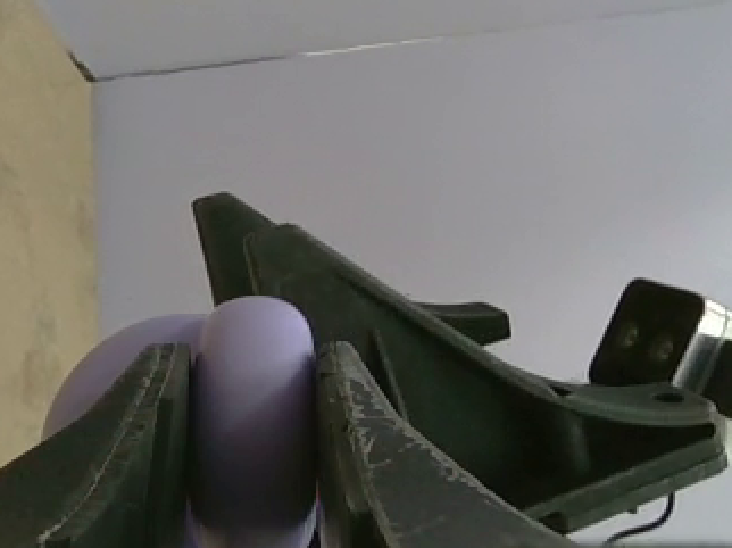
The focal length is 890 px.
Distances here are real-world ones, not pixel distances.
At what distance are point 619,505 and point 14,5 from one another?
584 millimetres

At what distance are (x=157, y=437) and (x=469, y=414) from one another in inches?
4.84

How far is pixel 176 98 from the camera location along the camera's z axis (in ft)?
2.860

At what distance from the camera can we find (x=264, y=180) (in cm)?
85.0

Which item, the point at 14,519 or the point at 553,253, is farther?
the point at 553,253

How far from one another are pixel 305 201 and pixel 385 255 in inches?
3.65

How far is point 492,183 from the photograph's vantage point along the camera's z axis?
2.809 feet

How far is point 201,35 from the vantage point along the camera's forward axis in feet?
2.694

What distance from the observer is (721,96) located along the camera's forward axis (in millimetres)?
884

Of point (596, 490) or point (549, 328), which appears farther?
point (549, 328)

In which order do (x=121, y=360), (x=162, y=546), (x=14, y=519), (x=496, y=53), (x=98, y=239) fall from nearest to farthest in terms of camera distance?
(x=14, y=519), (x=162, y=546), (x=121, y=360), (x=98, y=239), (x=496, y=53)

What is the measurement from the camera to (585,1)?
867 millimetres

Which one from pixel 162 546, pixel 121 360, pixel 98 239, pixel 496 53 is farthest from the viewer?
pixel 496 53

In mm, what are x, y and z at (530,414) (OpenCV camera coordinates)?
(39, 33, 216)

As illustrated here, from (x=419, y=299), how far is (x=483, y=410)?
60.8 cm

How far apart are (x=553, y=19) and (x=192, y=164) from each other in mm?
392

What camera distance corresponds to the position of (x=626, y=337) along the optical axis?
314 mm

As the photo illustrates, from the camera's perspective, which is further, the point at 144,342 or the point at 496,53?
the point at 496,53

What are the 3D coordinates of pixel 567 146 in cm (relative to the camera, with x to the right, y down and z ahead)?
(19.4, -12.4, 86.8)

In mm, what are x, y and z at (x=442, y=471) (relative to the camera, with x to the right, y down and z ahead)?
(8, 20, 94)

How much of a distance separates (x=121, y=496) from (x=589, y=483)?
0.509ft

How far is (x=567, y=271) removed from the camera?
837 millimetres

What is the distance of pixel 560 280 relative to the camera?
83.5 centimetres
